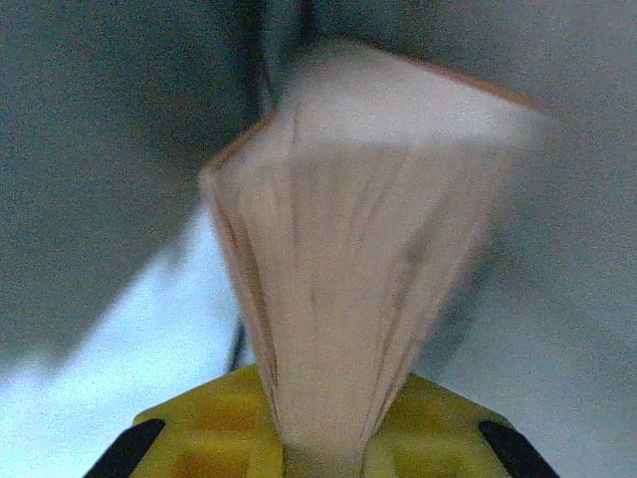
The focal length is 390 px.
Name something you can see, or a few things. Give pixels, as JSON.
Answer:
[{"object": "book", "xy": [348, 269]}]

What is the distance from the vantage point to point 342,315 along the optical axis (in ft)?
0.19

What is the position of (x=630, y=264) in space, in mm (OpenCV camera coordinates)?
(98, 8, 120)

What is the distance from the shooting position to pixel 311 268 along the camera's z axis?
56 millimetres

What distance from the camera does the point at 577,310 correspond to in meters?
0.13

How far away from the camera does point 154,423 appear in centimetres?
6.3

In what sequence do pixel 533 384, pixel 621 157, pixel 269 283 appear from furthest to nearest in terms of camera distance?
pixel 533 384 → pixel 621 157 → pixel 269 283

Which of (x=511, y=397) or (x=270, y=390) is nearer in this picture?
(x=270, y=390)

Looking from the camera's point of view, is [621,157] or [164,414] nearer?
[164,414]

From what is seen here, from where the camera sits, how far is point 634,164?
0.390 ft

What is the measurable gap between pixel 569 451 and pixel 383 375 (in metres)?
0.12

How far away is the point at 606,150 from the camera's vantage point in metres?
0.12

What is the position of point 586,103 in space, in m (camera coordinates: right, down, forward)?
(0.088, -0.044, 0.125)

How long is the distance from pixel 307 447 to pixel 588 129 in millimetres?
132

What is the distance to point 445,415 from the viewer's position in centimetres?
6.7

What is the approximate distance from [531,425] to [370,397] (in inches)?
4.96

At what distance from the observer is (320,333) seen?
58 millimetres

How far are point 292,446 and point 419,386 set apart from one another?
0.03 metres
